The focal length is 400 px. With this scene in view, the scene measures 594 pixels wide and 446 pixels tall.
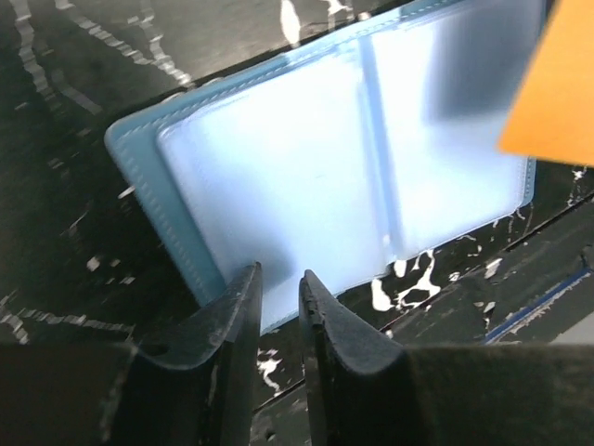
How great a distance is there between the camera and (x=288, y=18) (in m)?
0.122

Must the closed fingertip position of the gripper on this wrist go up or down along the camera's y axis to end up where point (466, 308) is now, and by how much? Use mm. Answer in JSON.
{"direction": "down", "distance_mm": 32}

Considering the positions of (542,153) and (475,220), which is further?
(475,220)

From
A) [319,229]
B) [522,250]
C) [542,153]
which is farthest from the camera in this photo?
[522,250]

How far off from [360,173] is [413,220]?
0.130ft

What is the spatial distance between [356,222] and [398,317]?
76mm

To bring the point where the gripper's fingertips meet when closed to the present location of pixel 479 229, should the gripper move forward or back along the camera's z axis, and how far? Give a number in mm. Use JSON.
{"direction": "forward", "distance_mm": 60}

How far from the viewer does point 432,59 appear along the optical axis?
0.478ft

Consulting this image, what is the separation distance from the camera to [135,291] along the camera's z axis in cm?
14.0

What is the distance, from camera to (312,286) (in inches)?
5.31

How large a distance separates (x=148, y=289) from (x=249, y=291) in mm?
38

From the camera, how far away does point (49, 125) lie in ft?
0.351

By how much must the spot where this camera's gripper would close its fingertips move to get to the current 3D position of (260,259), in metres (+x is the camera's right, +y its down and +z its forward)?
(-0.007, -0.005, 0.005)

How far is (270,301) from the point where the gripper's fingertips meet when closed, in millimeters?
20

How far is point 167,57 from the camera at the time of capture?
0.112 meters

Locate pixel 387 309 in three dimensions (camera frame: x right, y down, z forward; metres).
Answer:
(0.046, 0.045, 0.207)

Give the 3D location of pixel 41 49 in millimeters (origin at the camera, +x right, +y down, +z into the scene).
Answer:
(-65, -44, 99)

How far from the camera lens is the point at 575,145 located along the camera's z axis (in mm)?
125

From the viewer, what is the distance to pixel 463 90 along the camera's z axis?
0.513ft

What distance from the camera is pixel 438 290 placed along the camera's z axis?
0.218 meters

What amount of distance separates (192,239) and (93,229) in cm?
3.2

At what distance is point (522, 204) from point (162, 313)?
181mm

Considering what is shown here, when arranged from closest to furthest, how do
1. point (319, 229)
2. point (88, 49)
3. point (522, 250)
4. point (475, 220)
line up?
point (88, 49)
point (319, 229)
point (475, 220)
point (522, 250)

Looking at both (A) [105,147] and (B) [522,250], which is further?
(B) [522,250]

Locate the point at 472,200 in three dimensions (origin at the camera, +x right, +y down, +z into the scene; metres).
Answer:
(0.081, -0.010, 0.186)

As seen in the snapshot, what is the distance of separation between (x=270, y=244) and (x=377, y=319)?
85mm

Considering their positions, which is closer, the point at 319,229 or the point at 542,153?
the point at 542,153
